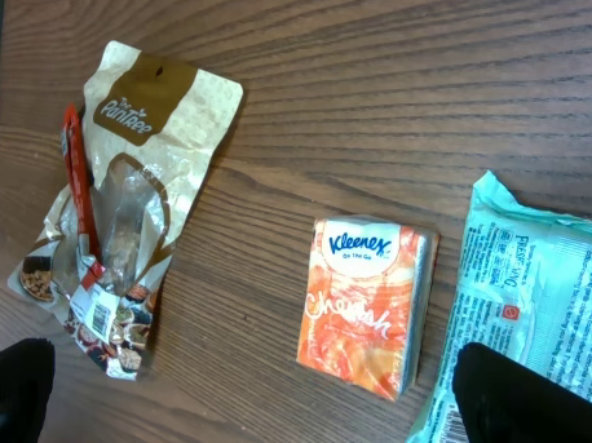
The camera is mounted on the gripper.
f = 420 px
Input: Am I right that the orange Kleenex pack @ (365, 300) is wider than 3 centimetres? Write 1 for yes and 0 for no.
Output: 1
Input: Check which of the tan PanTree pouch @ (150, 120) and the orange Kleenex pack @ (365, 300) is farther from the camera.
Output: The tan PanTree pouch
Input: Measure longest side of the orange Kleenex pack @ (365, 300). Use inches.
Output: 2.9 inches
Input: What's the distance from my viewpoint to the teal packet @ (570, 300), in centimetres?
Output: 14.0 centimetres
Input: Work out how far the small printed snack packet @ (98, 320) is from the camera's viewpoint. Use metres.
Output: 0.293 metres
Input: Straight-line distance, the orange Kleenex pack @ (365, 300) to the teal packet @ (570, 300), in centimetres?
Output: 7.3 centimetres
